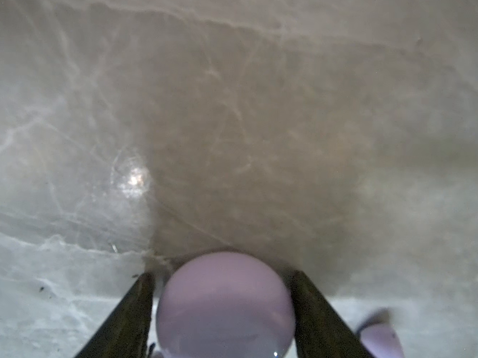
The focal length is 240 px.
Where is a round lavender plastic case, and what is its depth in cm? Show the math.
Pixel: (226, 311)
Edge pixels: (157, 309), (293, 309)
Apparent span = 293 - 157 = 136 px
Physical span ~ 4.4 cm
Depth = focal length * physical span / apparent span = 240 * 4.4 / 136 = 7.8 cm
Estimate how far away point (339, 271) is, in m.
0.10
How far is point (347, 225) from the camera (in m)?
0.09
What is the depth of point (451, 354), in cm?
11.3
